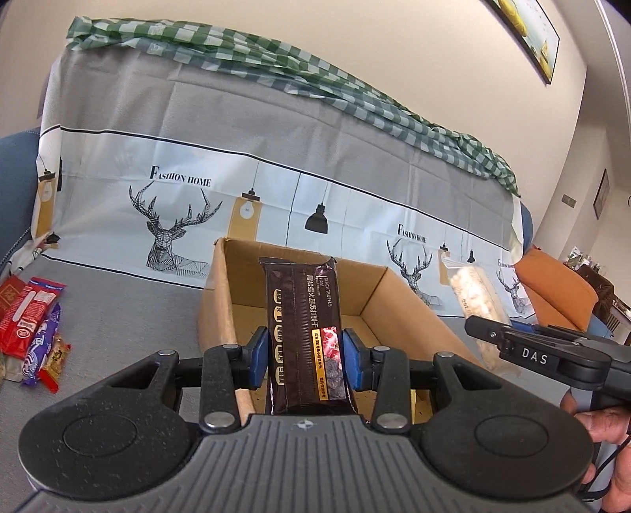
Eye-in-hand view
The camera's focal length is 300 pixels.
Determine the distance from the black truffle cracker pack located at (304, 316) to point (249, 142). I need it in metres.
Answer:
0.511m
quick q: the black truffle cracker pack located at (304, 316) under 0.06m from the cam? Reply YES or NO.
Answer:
NO
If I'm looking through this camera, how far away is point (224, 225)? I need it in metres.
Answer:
0.568m
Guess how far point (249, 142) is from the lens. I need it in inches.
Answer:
22.0in
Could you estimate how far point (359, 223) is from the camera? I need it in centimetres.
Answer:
70.6cm
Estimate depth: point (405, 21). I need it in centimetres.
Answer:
66.9cm
